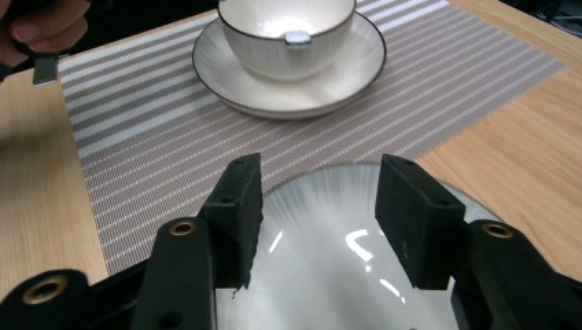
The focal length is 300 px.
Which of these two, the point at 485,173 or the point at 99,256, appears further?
the point at 485,173

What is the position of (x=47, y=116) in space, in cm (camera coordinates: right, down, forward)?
(-22.8, -4.5, 27.8)

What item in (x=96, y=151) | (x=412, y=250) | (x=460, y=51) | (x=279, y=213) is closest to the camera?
(x=412, y=250)

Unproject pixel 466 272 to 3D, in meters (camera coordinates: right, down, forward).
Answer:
(0.041, 0.025, 0.069)

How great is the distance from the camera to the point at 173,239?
0.065m

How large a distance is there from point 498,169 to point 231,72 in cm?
24.7

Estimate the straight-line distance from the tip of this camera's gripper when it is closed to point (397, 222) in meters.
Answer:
0.035

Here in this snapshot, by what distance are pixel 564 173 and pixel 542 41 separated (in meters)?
0.185

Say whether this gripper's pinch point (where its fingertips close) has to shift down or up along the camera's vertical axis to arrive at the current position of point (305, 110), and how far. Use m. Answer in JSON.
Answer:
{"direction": "up", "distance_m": 0.048}

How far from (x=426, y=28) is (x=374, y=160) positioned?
8.32 inches

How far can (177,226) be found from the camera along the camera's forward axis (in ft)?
0.228

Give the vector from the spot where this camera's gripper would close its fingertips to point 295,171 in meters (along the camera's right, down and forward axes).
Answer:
(-0.005, -0.001, 0.123)

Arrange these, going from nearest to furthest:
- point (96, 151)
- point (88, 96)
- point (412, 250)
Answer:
point (412, 250) → point (96, 151) → point (88, 96)

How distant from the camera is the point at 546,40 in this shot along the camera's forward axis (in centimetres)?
32.9

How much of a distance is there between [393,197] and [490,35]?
35.1 cm

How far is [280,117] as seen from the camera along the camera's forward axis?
0.240 metres

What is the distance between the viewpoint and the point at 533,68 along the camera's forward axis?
0.989 ft

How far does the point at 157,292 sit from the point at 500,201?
0.242 m

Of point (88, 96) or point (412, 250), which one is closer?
point (412, 250)

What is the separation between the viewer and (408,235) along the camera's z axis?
8.1 cm

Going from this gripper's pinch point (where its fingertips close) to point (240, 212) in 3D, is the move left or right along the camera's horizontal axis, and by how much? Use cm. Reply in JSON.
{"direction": "left", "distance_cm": 2.1}

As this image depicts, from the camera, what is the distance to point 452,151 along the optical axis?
0.243 m

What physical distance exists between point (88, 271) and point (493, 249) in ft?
0.738

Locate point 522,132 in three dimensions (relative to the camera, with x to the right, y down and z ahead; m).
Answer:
(0.199, -0.027, 0.254)

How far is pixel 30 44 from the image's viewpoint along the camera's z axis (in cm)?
18.6

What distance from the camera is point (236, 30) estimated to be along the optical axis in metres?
0.222

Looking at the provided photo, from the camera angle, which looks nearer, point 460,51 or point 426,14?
point 460,51
